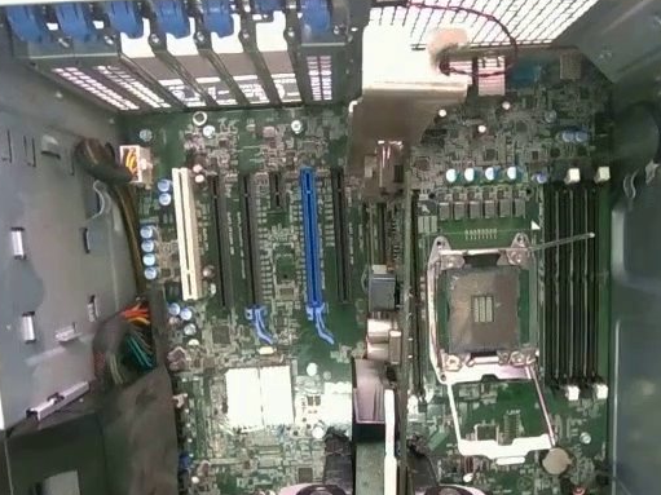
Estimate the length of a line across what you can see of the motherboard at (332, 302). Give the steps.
Actual size ≈ 30.2 cm
Opposite edges: (168, 321), (605, 273)
Size in pixels = sqrt((605 - 168)^2 + (321 - 273)^2) = 440 px
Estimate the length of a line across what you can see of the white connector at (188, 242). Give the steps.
Actual size ≈ 8.4 cm
Opposite edges: (182, 169), (193, 299)
Size in pixels = sqrt((193 - 182)^2 + (299 - 169)^2) = 130 px
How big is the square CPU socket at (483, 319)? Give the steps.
Actual size ≈ 5.9 cm
Opposite edges: (483, 268), (483, 352)
Size in pixels = 352 - 268 = 84 px
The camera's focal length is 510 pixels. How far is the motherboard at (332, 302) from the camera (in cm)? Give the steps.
Depth = focal length * actual size / size in pixels = 510 * 30.2 / 440 = 35.0 cm
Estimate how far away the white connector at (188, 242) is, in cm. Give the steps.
Depth = focal length * actual size / size in pixels = 510 * 8.4 / 130 = 33.0 cm
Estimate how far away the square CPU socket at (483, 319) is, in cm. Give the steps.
Depth = focal length * actual size / size in pixels = 510 * 5.9 / 84 = 35.8 cm
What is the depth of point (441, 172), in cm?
34.3
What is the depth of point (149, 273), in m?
0.338
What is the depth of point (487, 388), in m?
0.361
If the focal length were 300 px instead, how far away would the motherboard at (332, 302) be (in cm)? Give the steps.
Depth = focal length * actual size / size in pixels = 300 * 30.2 / 440 = 20.6 cm
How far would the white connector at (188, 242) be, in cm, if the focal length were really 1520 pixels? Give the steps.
Depth = focal length * actual size / size in pixels = 1520 * 8.4 / 130 = 98.2 cm
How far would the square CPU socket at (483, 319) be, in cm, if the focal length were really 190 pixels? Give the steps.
Depth = focal length * actual size / size in pixels = 190 * 5.9 / 84 = 13.3 cm
